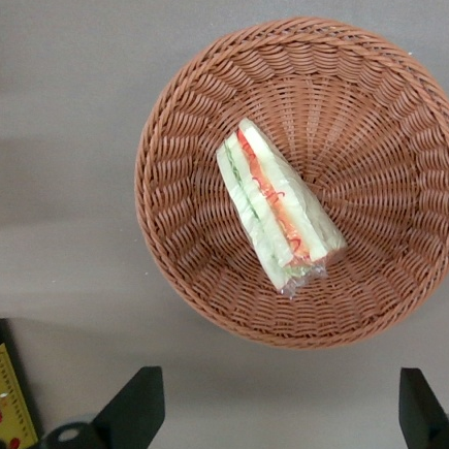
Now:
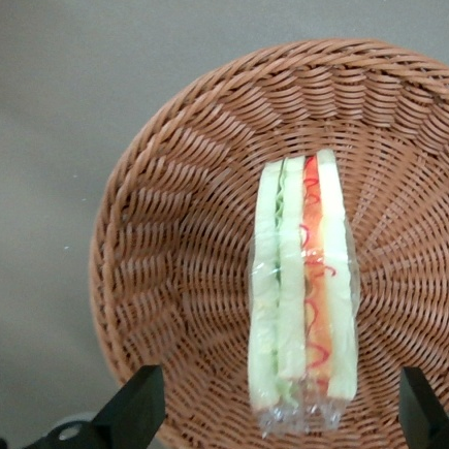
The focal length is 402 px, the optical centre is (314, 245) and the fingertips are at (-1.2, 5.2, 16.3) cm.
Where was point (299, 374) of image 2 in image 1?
[289, 258]
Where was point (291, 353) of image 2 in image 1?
[278, 250]
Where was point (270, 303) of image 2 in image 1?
[258, 232]
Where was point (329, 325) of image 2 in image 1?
[293, 224]
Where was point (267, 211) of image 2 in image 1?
[231, 180]
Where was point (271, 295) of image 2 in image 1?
[256, 227]
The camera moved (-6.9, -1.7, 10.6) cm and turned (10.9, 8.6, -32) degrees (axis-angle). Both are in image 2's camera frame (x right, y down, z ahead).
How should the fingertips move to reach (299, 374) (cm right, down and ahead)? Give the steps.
Same point in image 1: (289, 258)
Lens distortion: small
With the camera's turn undone = (289, 258) rotated by (-10.9, -8.6, 32) degrees = (205, 300)
Shift in x = 205 - 299 = -94 px
Pixels from centre = 205 - 314 = -109 px
Depth = (focal length × move right - pixels from centre × move ahead) / shift = (402 × (-6.9) - (-109) × 10.6) / (-94) = (-2773.8 - (-1155.4)) / (-94) = -1618.4 / (-94) = 17.2 cm
Right of the camera = (x - centre x) × depth / focal length = (299 - 314) × 17.2 / 402 = -0.6 cm
Down from the camera = (y - centre y) × depth / focal length = (374 - 245) × 17.2 / 402 = 5.5 cm
From the fingertips = (right, down, depth) - fingertips = (-0.6, 5.5, 17.2) - (-1.2, 5.2, 16.3) = (0.6, 0.3, 0.9) cm
Between the fingers? maybe
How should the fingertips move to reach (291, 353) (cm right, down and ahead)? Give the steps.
Same point in image 1: (278, 250)
Lens distortion: small
With the camera's turn undone = (278, 250) rotated by (-10.9, -8.6, 32) degrees = (199, 287)
Shift in x = 199 - 291 = -92 px
Pixels from centre = 199 - 314 = -115 px
Depth = (focal length × move right - pixels from centre × move ahead) / shift = (402 × (-6.9) - (-115) × 10.6) / (-92) = (-2773.8 - (-1219)) / (-92) = -1554.8 / (-92) = 16.9 cm
Right of the camera = (x - centre x) × depth / focal length = (291 - 314) × 16.9 / 402 = -1.0 cm
Down from the camera = (y - centre y) × depth / focal length = (353 - 245) × 16.9 / 402 = 4.5 cm
From the fingertips = (right, down, depth) - fingertips = (-1.0, 4.5, 16.9) - (-1.2, 5.2, 16.3) = (0.2, -0.7, 0.6) cm
Between the fingers? maybe
